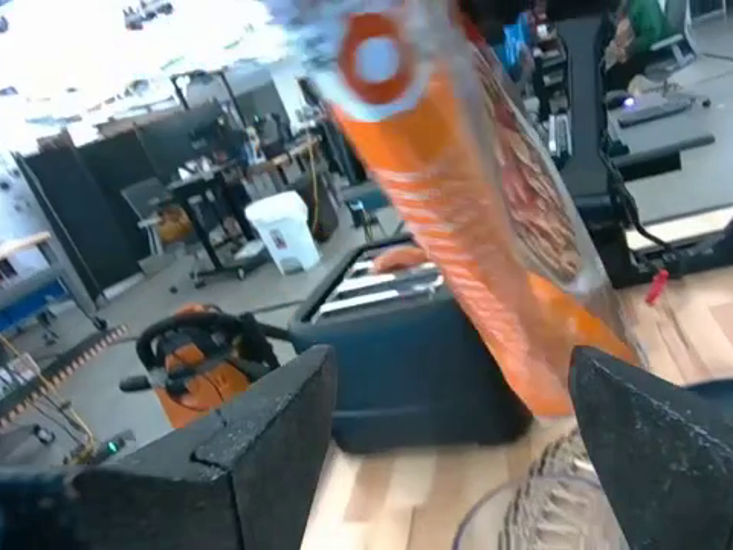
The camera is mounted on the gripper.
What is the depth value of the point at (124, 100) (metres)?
4.78
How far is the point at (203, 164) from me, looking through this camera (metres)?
4.78
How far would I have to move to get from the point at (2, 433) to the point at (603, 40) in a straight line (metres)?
3.68
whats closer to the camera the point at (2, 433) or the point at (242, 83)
point at (2, 433)
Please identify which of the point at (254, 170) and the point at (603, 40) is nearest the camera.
point at (603, 40)
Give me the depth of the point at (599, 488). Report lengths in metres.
0.40
